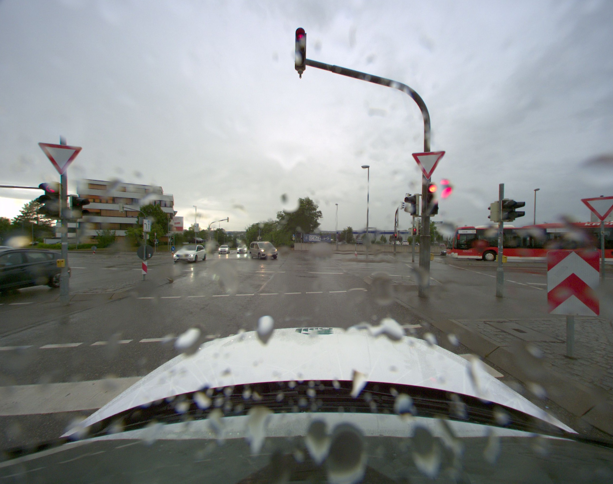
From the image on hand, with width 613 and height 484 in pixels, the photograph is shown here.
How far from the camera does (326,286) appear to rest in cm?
788

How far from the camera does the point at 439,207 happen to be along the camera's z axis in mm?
6157

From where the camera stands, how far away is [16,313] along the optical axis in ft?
17.8

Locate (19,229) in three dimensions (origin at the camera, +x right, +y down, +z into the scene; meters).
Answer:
(-93.93, -3.98, 77.16)

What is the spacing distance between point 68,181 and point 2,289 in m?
4.47

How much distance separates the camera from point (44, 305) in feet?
19.8

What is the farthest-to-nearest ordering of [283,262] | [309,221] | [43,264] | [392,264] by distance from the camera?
[309,221] > [283,262] > [392,264] > [43,264]

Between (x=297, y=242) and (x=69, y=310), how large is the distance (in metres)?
43.4

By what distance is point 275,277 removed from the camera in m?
10.3

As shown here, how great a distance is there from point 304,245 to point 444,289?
1504 inches

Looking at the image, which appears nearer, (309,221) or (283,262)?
(283,262)

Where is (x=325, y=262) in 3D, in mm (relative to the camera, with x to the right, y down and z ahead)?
(1508, 1579, 18169)

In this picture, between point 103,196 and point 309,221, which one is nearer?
point 309,221

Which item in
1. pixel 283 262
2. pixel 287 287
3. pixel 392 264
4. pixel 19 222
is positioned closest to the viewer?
pixel 287 287

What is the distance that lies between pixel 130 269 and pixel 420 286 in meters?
10.1

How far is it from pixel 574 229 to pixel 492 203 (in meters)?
20.6

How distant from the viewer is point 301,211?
155ft

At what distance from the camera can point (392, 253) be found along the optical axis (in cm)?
3125

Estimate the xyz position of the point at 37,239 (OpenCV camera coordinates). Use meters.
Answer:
(-81.49, -0.58, 71.17)

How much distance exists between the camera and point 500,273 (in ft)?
9.72

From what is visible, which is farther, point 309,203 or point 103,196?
point 103,196

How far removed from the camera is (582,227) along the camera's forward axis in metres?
16.8

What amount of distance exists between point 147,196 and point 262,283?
66.3m
